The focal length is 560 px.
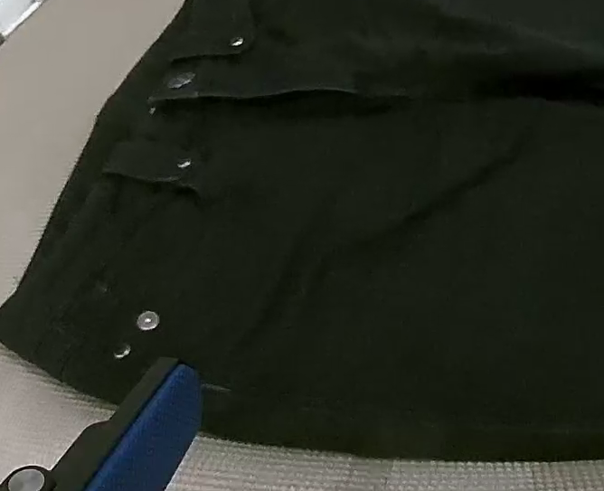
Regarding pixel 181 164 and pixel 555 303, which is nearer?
pixel 555 303

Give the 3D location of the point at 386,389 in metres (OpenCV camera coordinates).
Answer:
(0.030, 0.053, 0.201)

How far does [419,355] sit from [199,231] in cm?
12.1

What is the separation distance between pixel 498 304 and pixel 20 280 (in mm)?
241

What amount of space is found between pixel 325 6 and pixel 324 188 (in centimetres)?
17.4

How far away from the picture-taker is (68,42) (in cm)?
46.1

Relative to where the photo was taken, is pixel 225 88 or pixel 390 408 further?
pixel 225 88

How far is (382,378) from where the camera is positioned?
0.669 feet

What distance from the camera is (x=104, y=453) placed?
0.279 ft

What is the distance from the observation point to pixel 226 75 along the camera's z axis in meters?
0.331

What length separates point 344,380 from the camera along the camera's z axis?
0.207 metres

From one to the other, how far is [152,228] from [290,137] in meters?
0.086

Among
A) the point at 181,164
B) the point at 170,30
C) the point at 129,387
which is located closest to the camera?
the point at 129,387

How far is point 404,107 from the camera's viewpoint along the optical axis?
0.285m

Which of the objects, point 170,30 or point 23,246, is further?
point 170,30

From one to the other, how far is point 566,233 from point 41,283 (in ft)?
0.839

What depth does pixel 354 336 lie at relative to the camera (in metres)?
0.217

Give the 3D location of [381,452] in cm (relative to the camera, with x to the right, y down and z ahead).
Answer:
(2.5, 7.4, 18.8)

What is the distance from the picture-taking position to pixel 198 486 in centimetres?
19.8

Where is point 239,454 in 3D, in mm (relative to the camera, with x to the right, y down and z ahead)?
(-27, 78, 202)

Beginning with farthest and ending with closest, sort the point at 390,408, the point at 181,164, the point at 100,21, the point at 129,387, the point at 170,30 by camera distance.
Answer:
the point at 100,21
the point at 170,30
the point at 181,164
the point at 129,387
the point at 390,408

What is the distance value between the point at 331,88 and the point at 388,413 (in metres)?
0.182

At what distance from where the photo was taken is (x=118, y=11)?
47.4 cm
